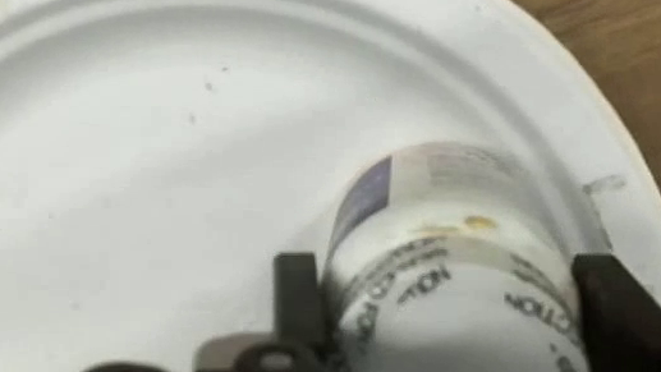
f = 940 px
Tell me the distance from the viewpoint to the surface at x=414, y=146. (in cm) Just the number. Answer: 20.4
Could you estimate how far the surface at x=146, y=317 is from the camera? (in cm) Just the number. Answer: 22.4
How far is the surface at x=294, y=298 away from the surface at x=124, y=141? (in cm) Just the number. Answer: 8.4
Which one is deeper in the image, the surface at x=294, y=298 or the surface at x=471, y=154? Answer: surface at x=471, y=154
What is the distance between the surface at x=471, y=154 and the surface at x=443, y=37, measured point to point? (in cm) Just the number. Answer: 2.5
